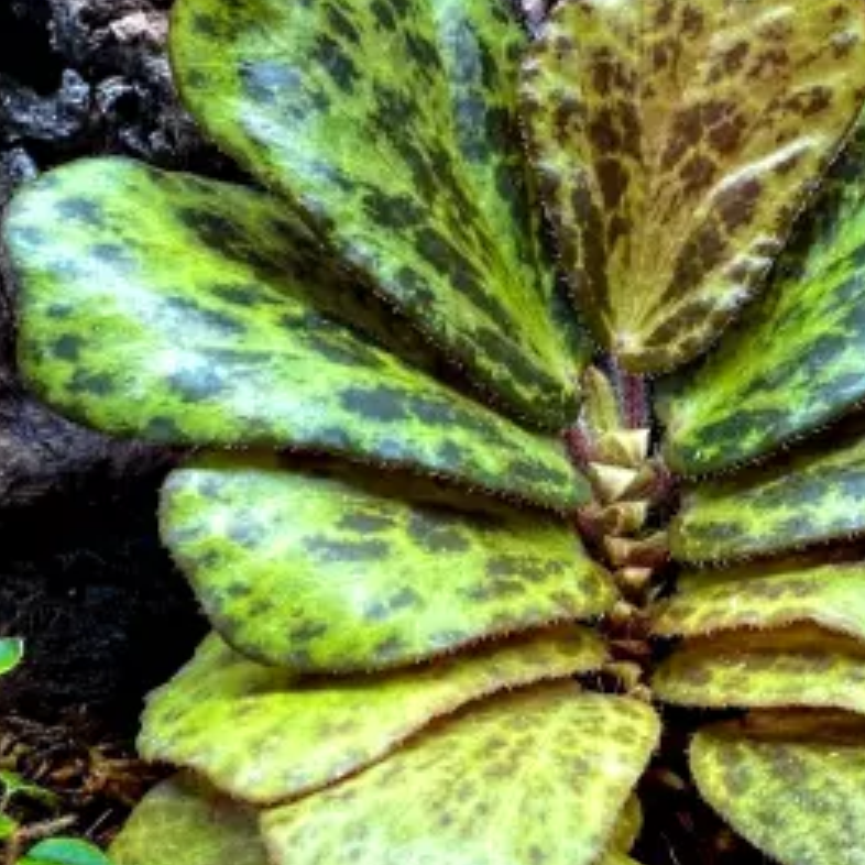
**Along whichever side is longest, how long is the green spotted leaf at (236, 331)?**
~7 cm

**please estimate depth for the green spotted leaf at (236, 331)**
~31 cm

